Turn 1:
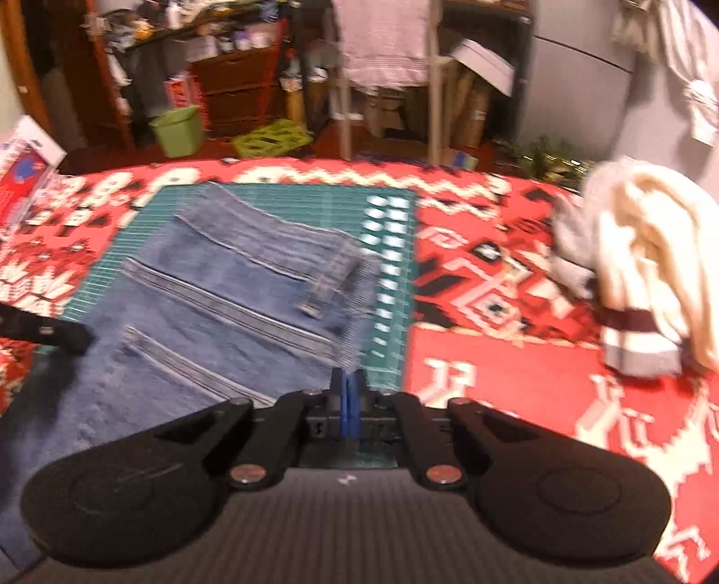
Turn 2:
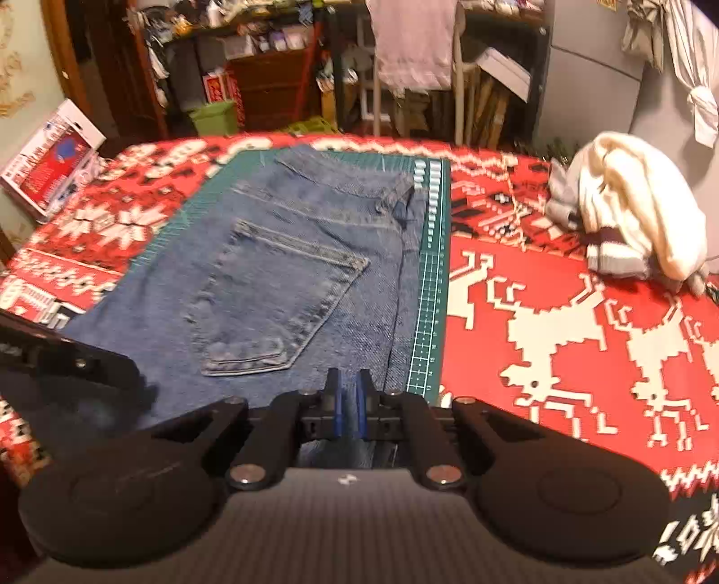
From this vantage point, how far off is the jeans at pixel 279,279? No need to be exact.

24 cm.

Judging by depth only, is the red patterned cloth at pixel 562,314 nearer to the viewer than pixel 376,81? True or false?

True.

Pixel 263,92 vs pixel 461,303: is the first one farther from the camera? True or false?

True.

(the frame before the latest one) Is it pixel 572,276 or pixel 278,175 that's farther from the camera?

Pixel 278,175.

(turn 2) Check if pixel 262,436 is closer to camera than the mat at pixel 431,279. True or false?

True.

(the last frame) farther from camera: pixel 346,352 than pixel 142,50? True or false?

False.

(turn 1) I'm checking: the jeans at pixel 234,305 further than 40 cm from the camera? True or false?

False.

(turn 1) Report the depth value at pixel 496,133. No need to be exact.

136 cm.

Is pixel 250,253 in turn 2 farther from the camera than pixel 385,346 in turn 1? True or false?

True.

